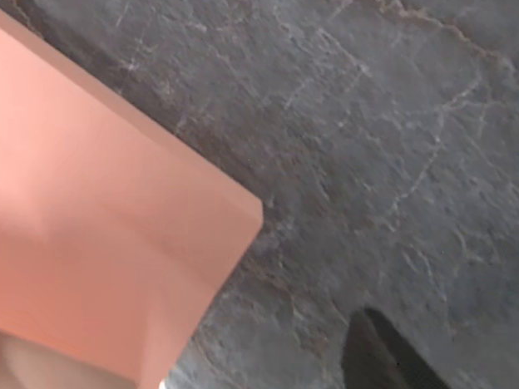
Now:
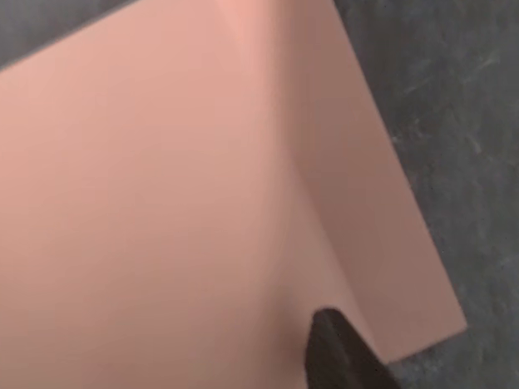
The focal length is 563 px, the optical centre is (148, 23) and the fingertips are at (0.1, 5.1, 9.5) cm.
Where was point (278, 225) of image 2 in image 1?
[53, 207]
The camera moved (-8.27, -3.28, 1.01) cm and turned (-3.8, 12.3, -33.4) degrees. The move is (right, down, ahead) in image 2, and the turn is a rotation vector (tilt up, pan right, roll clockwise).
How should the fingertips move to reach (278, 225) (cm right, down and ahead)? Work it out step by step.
In image 1: (53, 207)
Lens distortion: small
Without the rotation = (53, 207) rotated by (3.8, -12.3, 33.4) degrees = (-152, 58)
Parallax in x = -152 - 278 = -430 px
Pixels from centre = -152 - 148 = -300 px
Depth = (focal length * move right - pixels from centre * move ahead) / parallax = (563 * (-8.27) - (-300) * 1.01) / (-430) = (-4656.01 - (-303)) / (-430) = -4353.01 / (-430) = 10.1 cm
Right of the camera ~ 2.3 cm
Down from the camera ~ 3.4 cm
From the fingertips = (right, down, depth) - fingertips = (2.3, 3.4, 10.1) - (0.1, 5.1, 9.5) = (2.2, -1.7, 0.6) cm
Between the fingers? maybe
